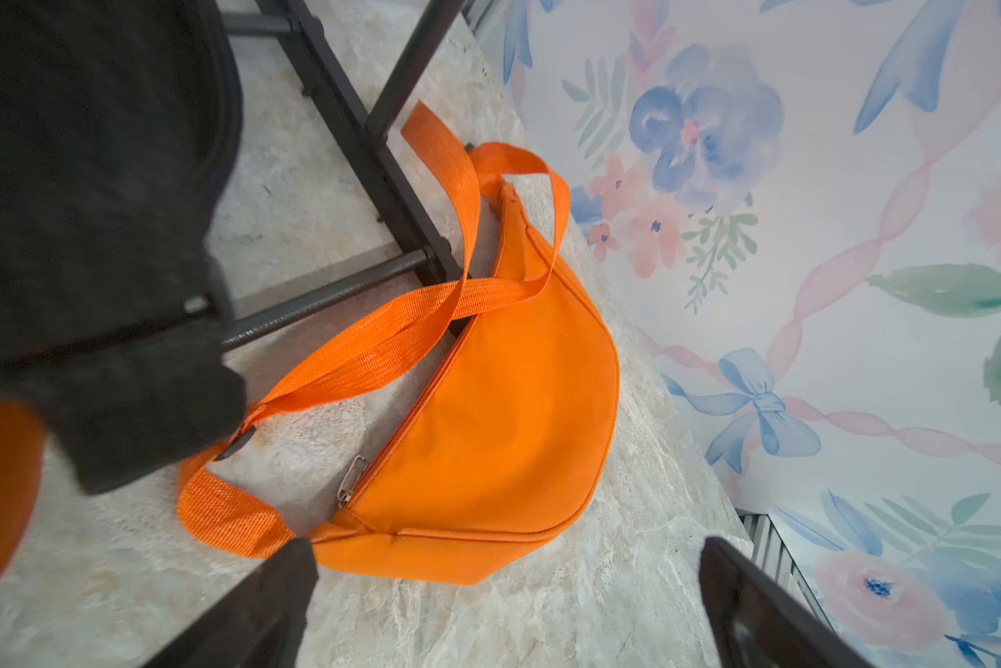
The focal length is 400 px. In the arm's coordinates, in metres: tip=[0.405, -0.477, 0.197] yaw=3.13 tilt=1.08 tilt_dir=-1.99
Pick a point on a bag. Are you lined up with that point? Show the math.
Bag: at (488, 406)
Spot straight below the gripper: (333, 549)
Error right in the image ≈ 0.090 m
Error up in the image ≈ 0.084 m
Image right, in the arm's axes = (cos(yaw), sin(yaw)) = (cos(3.13), sin(3.13)) = (-1.000, 0.012)
Image up, in the arm's axes = (-sin(yaw), cos(yaw)) = (-0.012, -1.000)
Move = error right · image right + error up · image up = 0.090 · (-1.000, 0.012) + 0.084 · (-0.012, -1.000) = (-0.091, -0.083) m
Goal = tip + move = (0.405, -0.477) + (-0.091, -0.083) = (0.314, -0.560) m
Distance to move = √((-0.091)² + (-0.083)²) = 0.123 m
Lined up (within 0.02 m)? 0.123 ≥ 0.02, so no
